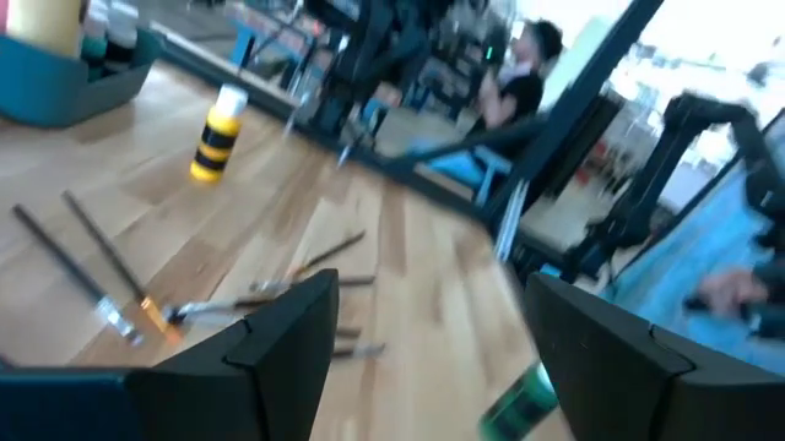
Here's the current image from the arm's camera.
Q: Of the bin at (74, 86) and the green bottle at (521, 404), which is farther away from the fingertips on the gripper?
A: the bin
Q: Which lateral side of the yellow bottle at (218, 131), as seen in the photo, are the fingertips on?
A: right
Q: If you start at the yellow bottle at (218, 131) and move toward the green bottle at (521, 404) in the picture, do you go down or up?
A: down
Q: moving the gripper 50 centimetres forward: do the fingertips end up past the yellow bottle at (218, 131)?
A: yes
